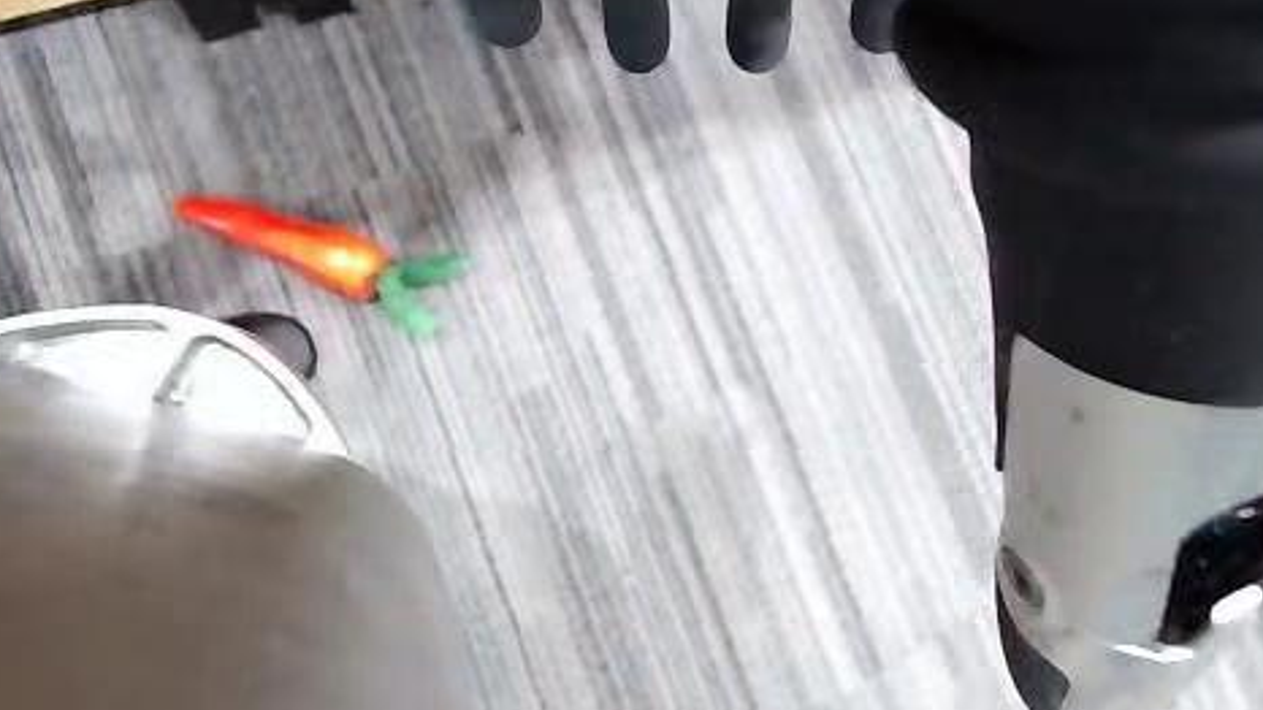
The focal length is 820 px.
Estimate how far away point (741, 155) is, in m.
0.693
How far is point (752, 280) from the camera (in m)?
0.680
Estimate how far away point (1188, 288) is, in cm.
6.5
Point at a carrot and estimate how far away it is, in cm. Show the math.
Position in the image: (342, 258)
Opposite edges: (205, 195), (377, 276)
Apparent size = √((377 − 205)² + (276 − 195)²) = 190 px
Real size ≈ 13.4 cm
Distance from the camera = focal length × real size ÷ apparent size = 820 × 13.4 ÷ 190 = 57.8 cm
